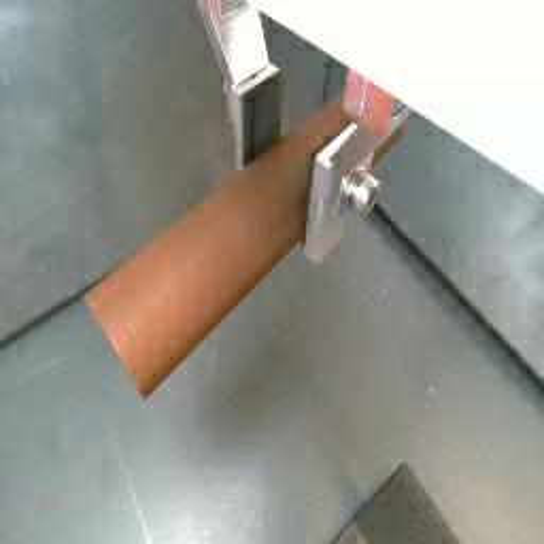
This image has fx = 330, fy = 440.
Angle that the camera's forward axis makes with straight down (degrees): 36°
